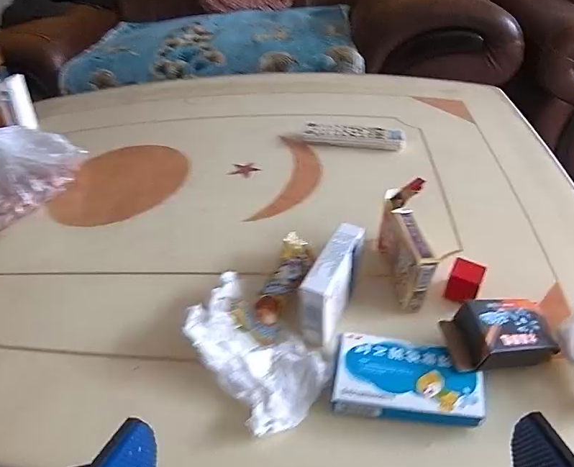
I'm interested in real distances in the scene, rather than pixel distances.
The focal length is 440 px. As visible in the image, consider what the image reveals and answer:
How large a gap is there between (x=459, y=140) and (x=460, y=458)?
1.613 ft

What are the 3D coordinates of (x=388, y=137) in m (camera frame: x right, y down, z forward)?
(0.138, -0.137, 0.597)

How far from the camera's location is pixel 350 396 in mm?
295

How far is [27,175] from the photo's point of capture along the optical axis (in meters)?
0.53

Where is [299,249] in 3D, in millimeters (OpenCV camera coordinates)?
(12, 15, 412)

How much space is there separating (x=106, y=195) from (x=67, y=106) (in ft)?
1.43

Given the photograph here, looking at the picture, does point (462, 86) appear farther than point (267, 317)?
Yes

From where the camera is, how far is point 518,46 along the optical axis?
1.09 metres

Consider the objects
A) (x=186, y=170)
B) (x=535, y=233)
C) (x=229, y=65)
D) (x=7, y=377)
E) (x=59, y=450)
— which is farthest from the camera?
(x=229, y=65)

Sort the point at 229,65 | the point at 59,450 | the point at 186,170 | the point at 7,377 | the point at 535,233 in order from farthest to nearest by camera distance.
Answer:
the point at 229,65 → the point at 186,170 → the point at 535,233 → the point at 7,377 → the point at 59,450

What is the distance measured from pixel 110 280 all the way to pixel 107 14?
158.0cm

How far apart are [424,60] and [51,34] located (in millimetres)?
1239

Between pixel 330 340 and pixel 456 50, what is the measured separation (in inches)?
42.62

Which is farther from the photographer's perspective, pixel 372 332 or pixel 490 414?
pixel 372 332

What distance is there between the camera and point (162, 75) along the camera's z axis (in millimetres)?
1245

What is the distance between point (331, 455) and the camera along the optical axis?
0.926ft

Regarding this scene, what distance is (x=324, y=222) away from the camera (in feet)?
1.59

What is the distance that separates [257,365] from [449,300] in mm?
188

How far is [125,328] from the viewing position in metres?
0.38

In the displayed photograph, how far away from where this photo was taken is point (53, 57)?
1289 mm

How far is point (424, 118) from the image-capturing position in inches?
27.16

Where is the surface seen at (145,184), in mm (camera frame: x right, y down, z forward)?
(-187, -68, 567)

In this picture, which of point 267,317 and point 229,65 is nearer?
point 267,317
